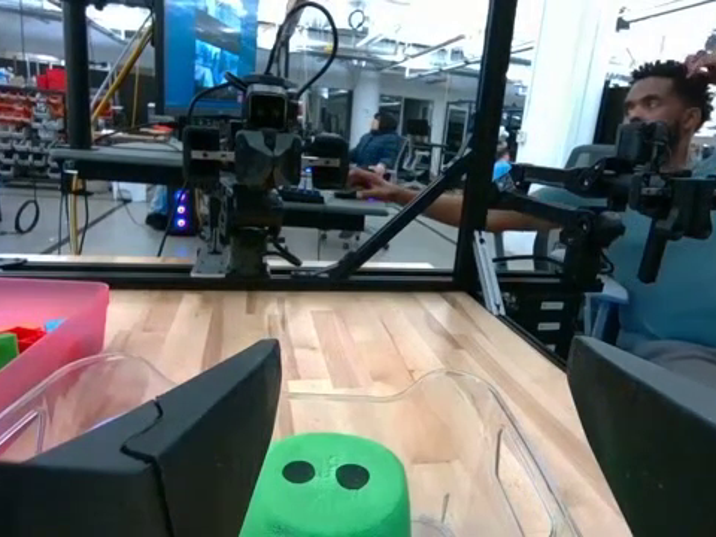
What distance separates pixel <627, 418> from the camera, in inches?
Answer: 3.2 inches
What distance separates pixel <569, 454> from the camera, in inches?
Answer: 16.0 inches
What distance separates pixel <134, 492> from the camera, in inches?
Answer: 2.2 inches
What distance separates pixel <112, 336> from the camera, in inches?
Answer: 22.8 inches
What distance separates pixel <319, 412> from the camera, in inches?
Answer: 17.7 inches
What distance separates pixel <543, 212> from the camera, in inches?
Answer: 33.7 inches
